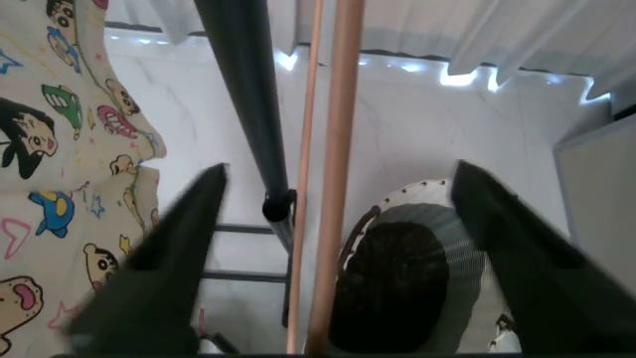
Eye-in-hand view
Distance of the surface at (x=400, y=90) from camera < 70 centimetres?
No.
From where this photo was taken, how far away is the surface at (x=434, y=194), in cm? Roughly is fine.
67 centimetres.
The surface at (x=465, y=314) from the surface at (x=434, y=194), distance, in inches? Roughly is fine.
11 inches.
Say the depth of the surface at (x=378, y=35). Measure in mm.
1146 millimetres.
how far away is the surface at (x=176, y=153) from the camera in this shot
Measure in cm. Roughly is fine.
108 centimetres.
